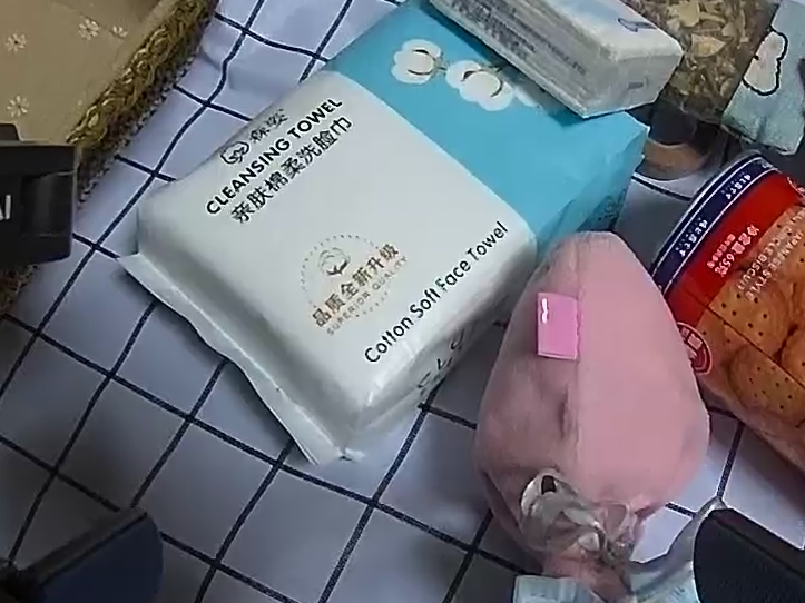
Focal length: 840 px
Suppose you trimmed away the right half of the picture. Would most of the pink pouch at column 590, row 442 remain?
no
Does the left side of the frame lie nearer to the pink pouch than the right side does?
no
